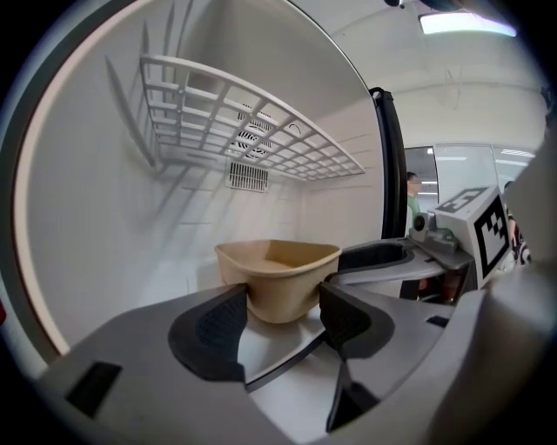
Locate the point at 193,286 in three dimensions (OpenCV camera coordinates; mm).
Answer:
(-161, 122, 205)

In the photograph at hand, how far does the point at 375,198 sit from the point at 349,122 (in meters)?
0.20

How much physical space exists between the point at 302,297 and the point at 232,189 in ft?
0.75

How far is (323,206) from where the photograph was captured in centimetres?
32.6

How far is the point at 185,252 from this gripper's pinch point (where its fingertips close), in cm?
19.4

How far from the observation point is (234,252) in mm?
154

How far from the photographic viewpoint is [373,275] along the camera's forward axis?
87 mm

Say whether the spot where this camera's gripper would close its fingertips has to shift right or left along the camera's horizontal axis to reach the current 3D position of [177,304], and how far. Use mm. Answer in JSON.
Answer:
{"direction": "left", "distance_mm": 56}

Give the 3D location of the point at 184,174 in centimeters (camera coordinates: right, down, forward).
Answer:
(-16.2, -8.0, 18.6)

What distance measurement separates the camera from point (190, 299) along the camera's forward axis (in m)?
0.05

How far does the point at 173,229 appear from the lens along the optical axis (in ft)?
0.60

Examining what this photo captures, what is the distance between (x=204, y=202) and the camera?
0.21 m

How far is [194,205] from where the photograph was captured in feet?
0.67

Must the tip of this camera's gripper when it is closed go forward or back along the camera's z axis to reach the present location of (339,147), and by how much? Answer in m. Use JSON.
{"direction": "forward", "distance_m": 0.060}

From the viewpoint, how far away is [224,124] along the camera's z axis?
0.13 metres

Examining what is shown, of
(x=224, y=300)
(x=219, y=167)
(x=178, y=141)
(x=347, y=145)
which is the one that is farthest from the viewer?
(x=347, y=145)

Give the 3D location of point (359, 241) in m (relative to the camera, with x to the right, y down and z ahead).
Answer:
(0.173, 0.044, 0.261)

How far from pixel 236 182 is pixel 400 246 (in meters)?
0.28

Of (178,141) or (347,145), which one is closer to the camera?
(178,141)

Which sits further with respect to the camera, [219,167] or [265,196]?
[265,196]

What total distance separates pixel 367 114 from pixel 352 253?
1.041ft

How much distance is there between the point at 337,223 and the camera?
29.9 cm

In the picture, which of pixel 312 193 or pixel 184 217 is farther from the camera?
pixel 312 193

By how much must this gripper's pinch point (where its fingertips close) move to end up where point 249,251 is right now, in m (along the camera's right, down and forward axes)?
(-0.048, -0.014, 0.055)

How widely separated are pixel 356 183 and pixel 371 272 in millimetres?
234

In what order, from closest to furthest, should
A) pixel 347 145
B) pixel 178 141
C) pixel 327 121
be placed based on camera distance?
pixel 178 141 → pixel 347 145 → pixel 327 121

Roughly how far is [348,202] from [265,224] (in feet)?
0.65
